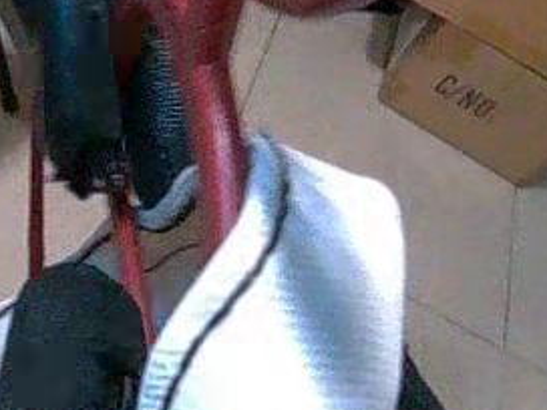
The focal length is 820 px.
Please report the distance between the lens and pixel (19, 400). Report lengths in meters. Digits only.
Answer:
0.065
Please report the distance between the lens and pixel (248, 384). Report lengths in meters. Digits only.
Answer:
0.061
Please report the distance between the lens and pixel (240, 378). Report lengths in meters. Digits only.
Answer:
0.062
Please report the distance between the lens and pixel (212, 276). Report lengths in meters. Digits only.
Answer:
0.068
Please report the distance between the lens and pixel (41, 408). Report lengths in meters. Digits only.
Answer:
0.062
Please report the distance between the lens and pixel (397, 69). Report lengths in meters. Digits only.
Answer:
1.445
